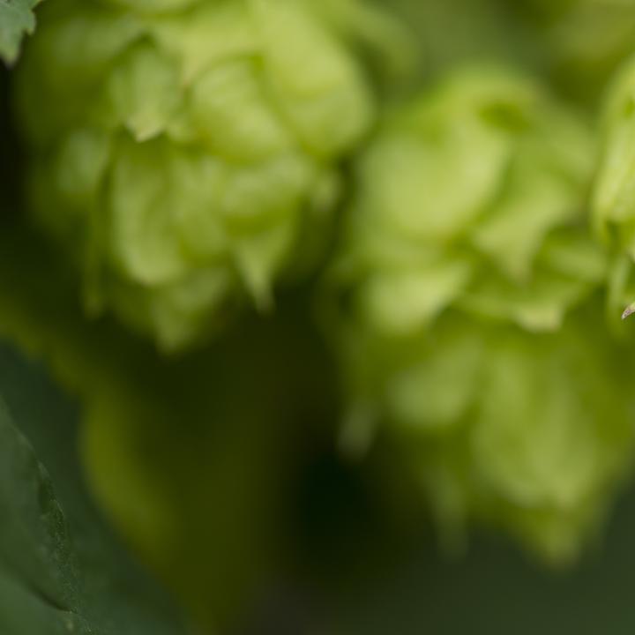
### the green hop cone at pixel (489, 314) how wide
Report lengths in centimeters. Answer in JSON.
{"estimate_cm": 2.0}

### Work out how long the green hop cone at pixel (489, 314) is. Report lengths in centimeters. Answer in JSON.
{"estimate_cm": 3.8}

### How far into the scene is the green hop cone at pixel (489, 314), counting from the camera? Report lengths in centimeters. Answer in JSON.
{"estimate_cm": 13.6}

